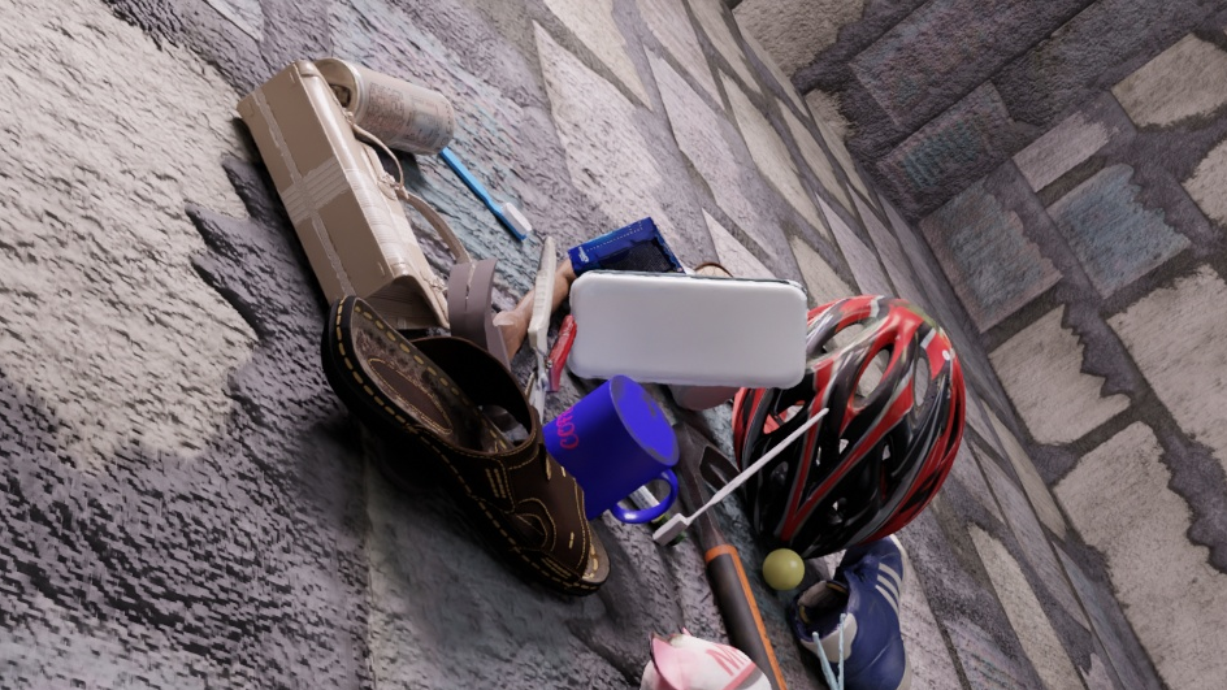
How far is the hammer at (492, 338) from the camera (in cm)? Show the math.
Edges: (543, 242), (542, 418)
True span across the line of sight ~ 14.2 cm
Span in pixels = sqrt((543 - 542)**2 + (418 - 242)**2) = 176 px
Focal length ~ 1190 px
Depth = focal length * true span / span in pixels = 1190 * 14.2 / 176 = 96.0 cm
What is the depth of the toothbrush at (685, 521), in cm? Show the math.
Edges: (656, 543), (821, 410)
True span across the line of sight ~ 17.0 cm
Span in pixels = sqrt((821 - 656)**2 + (543 - 410)**2) = 212 px
Depth = focal length * true span / span in pixels = 1190 * 17.0 / 212 = 95.4 cm
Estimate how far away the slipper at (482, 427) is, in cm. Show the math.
Edges: (332, 304), (609, 573)
True span across the line of sight ~ 24.5 cm
Span in pixels = sqrt((609 - 332)**2 + (573 - 304)**2) = 386 px
Depth = focal length * true span / span in pixels = 1190 * 24.5 / 386 = 75.5 cm
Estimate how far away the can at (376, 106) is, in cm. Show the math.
Edges: (315, 66), (453, 114)
True span across the line of sight ~ 11.5 cm
Span in pixels = sqrt((453 - 315)**2 + (114 - 66)**2) = 146 px
Depth = focal length * true span / span in pixels = 1190 * 11.5 / 146 = 93.7 cm
